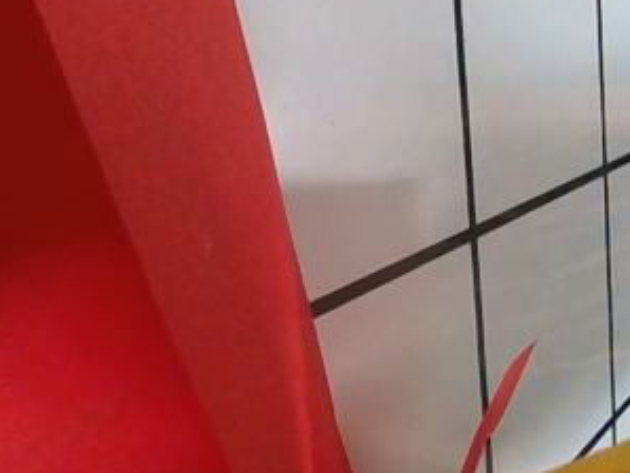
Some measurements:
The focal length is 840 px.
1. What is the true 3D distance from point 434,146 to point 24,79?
Around 11.6 cm, point to point.
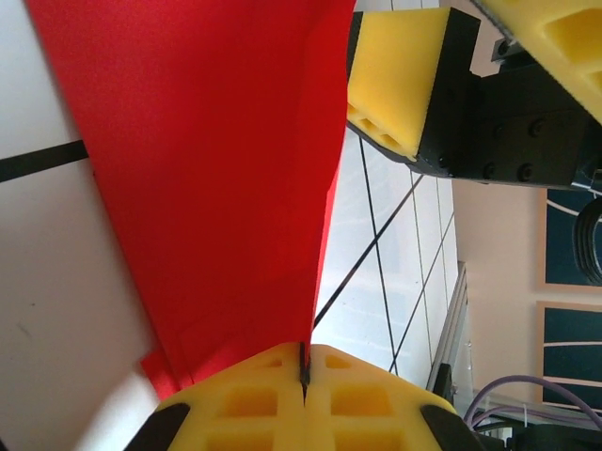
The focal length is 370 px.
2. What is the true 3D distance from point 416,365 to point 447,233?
Around 19.3 cm, point to point.
